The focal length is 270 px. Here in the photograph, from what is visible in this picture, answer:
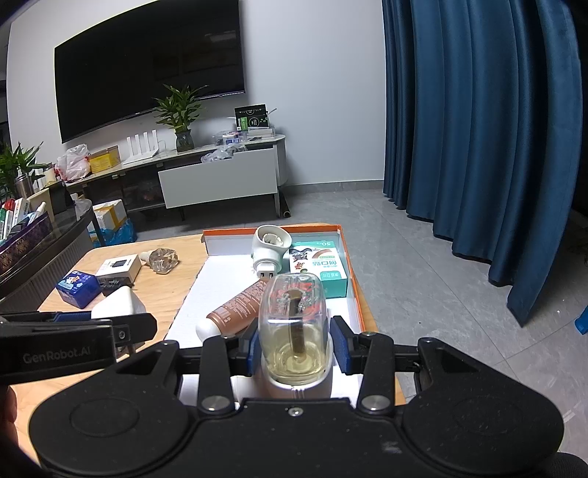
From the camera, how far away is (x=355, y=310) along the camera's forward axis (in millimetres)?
282

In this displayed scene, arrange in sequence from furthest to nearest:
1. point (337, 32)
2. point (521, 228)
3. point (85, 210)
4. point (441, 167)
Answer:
point (337, 32)
point (441, 167)
point (521, 228)
point (85, 210)

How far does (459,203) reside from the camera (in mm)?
1115

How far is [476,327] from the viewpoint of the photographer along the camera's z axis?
2.464 ft

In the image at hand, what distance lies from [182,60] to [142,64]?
28.5 centimetres

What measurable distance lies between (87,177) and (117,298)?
67.30 inches

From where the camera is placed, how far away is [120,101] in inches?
51.08

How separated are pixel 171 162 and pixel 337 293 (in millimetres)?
1362

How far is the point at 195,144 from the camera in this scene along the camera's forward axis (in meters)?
1.587

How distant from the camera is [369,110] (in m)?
1.590

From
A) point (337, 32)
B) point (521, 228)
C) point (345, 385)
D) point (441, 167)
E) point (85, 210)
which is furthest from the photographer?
point (337, 32)

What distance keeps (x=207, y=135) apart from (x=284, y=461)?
6.135 ft

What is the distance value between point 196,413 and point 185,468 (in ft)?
0.061

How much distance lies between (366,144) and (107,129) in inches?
71.90

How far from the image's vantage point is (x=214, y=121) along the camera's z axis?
5.118 ft

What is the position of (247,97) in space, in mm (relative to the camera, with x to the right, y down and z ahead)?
(-315, -1018, 1503)

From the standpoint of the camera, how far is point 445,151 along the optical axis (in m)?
1.089

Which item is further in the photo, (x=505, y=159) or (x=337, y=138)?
(x=337, y=138)

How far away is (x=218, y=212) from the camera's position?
1.692 m

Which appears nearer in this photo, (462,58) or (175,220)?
(462,58)

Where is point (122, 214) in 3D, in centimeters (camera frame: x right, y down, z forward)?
(-100.4, -25.8, 133.6)

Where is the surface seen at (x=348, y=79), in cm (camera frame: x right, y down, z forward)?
(32.9, -115.1, 146.9)

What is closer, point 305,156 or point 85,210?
point 85,210
